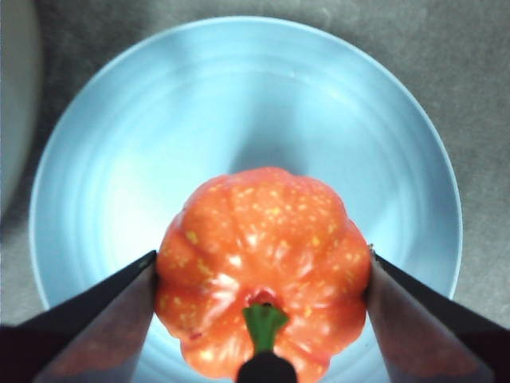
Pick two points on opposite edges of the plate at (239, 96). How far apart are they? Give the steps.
True size ≈ 18.7 cm
Edges: (41, 164), (445, 153)
Size in the image = √((445 - 41)² + (164 - 153)²) = 404 px
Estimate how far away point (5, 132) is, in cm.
14.7
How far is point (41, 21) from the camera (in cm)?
19.2
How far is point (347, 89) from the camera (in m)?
0.176
